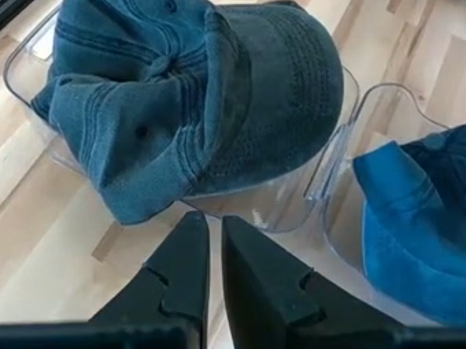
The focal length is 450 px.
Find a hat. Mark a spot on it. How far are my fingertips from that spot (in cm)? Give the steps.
Where the fingertips would meet: at (220, 234), depth ≈ 11.0 cm
Hat: at (189, 99), depth ≈ 27.6 cm
Ahead = object depth − fingertip depth = 27.6 − 11.0 = 16.6 cm
Right of the fingertips ≈ -0.3 cm
Down from the fingertips ≈ -5.5 cm
Distance = √(ahead² + right² + down²) = √(16.6² + (-0.3)² + (-5.5)²) = 17.5 cm
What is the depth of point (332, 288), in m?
0.069
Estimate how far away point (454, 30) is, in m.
0.547
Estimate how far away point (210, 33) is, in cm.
25.2
